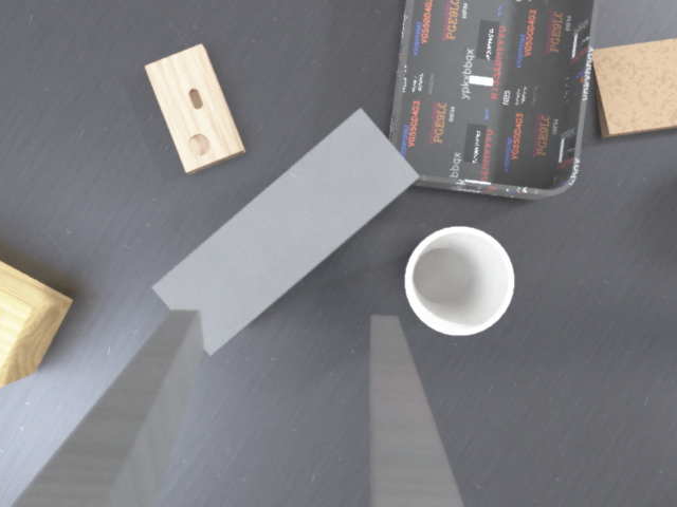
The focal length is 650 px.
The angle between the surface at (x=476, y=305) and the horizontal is 83 degrees.
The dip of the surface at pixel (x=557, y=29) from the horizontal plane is 0 degrees.
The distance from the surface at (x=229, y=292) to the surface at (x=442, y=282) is 18 centimeters.
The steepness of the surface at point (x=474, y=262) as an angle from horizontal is 82 degrees.
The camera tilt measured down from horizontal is 89 degrees.
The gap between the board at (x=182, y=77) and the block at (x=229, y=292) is 5 centimeters.
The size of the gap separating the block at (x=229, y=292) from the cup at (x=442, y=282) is 3 centimeters.
